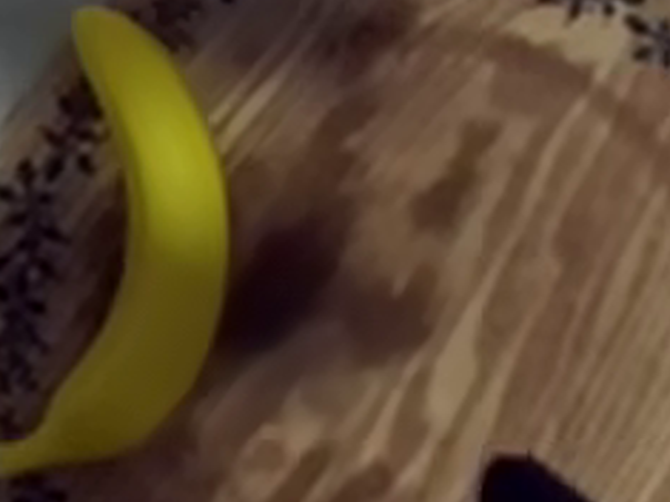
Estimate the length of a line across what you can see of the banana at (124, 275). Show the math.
True size ≈ 12.9 cm
Edge pixels: (88, 460), (168, 54)
Size in pixels = √((168 - 88)² + (460 - 54)²) = 414 px
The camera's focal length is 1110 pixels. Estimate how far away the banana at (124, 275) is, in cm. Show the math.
Distance = focal length · true size / size in pixels = 1110 · 12.9 / 414 = 34.6 cm
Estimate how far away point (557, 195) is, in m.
0.359
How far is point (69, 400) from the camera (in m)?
0.344
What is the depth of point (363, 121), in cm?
36.4
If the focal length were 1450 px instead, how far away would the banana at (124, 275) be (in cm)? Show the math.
Distance = focal length · true size / size in pixels = 1450 · 12.9 / 414 = 45.2 cm
